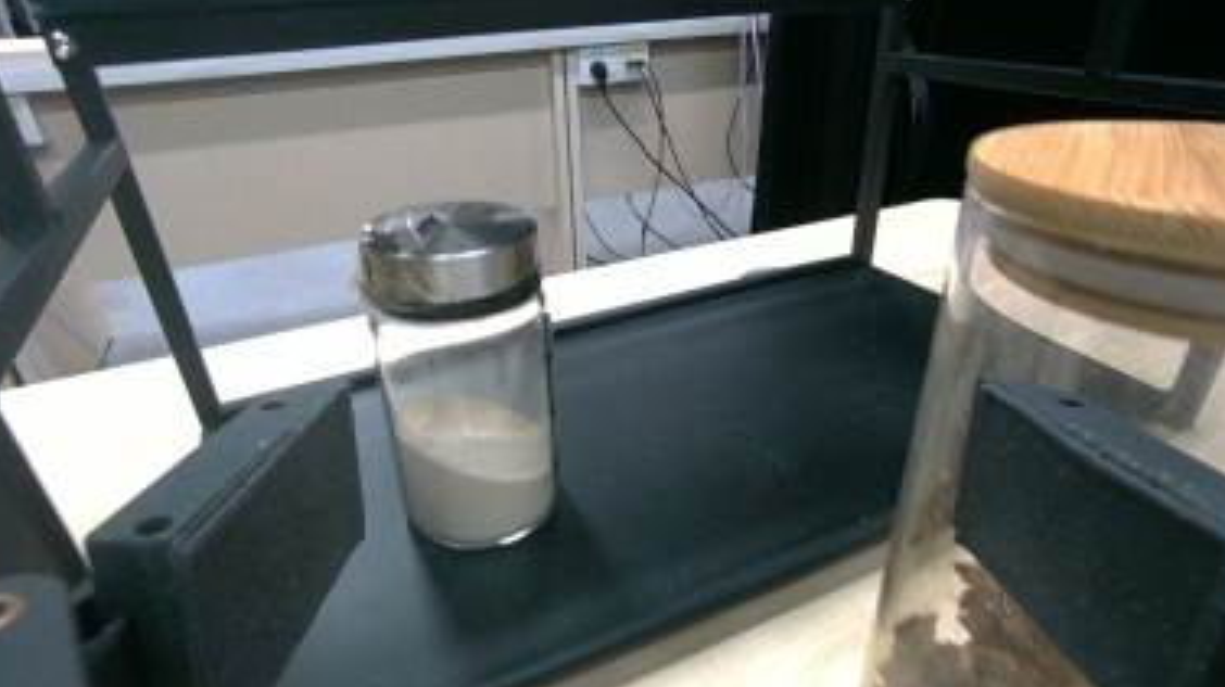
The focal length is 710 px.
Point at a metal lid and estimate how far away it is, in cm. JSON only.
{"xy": [447, 252], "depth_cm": 19.7}
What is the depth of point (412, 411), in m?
0.221
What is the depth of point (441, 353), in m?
0.208
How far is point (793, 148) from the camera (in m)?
1.443
